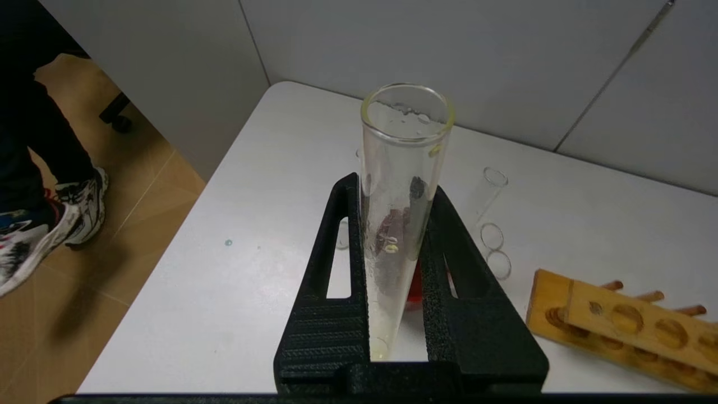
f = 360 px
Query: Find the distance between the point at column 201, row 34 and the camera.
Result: ~20.5 in
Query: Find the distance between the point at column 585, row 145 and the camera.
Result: ~16.5 in
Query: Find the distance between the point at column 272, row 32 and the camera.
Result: ~18.1 in
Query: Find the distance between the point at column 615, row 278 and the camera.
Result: ~14.8 in
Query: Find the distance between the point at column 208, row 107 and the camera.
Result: ~28.4 in
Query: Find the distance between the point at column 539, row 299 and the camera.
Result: ~14.2 in
